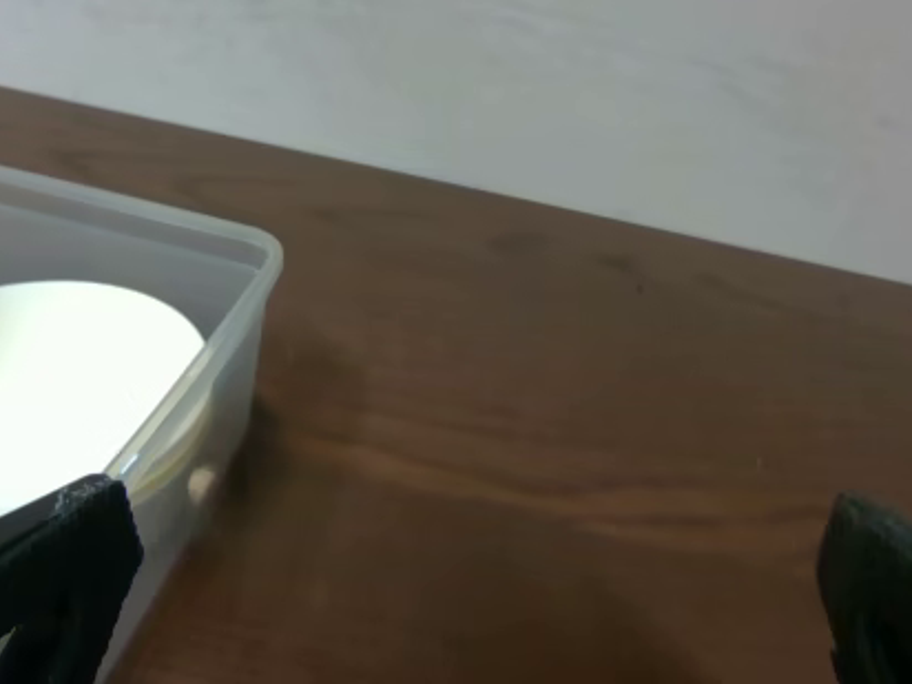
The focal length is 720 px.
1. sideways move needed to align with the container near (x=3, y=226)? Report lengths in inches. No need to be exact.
left 8
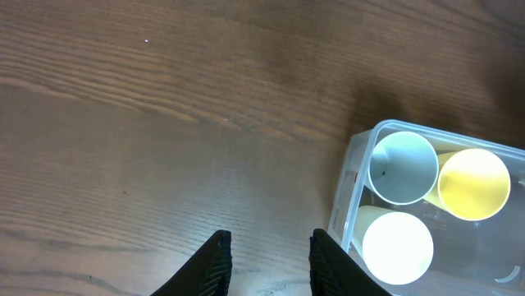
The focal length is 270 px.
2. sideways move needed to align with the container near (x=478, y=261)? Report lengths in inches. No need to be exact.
right 12
